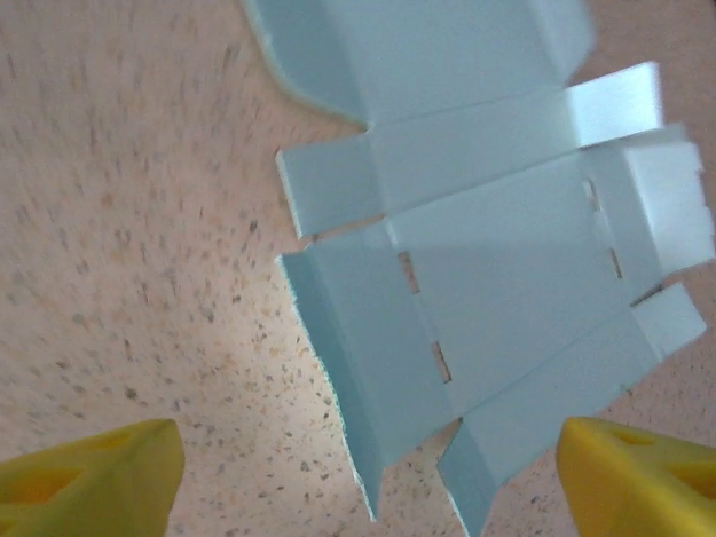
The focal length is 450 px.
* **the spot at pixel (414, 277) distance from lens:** 0.210 meters.
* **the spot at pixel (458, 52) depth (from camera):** 0.240 meters.
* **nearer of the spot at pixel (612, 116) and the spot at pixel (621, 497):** The spot at pixel (621, 497).
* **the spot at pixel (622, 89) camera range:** 0.246 meters.
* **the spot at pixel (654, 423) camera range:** 0.277 meters.
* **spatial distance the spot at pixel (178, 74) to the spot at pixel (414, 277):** 0.129 meters.
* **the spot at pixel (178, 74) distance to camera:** 0.174 meters.
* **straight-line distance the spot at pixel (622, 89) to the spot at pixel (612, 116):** 0.014 meters.
